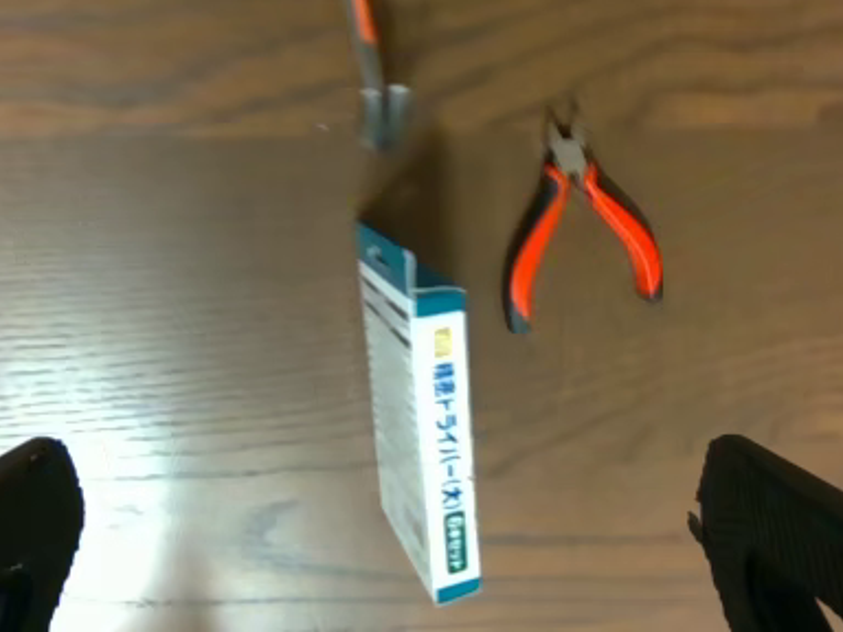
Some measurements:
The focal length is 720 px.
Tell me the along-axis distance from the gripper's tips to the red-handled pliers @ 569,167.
roughly 0.246m
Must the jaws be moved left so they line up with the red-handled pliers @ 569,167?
no
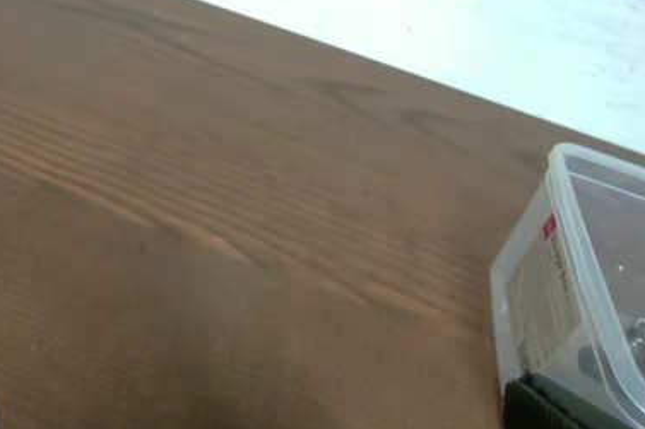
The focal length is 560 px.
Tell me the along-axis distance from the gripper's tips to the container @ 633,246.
roughly 0.238m
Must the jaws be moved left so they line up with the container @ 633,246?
no
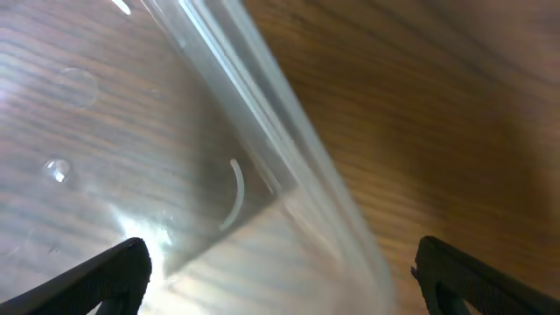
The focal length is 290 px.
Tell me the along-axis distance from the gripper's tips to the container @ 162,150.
roughly 0.065m
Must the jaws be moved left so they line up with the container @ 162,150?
yes
